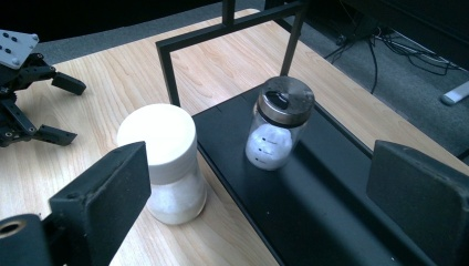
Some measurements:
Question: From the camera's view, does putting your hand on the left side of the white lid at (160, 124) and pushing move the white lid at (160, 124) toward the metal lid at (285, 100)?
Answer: Yes.

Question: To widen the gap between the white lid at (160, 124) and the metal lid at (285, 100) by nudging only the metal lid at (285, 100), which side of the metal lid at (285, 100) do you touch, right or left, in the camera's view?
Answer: Left.

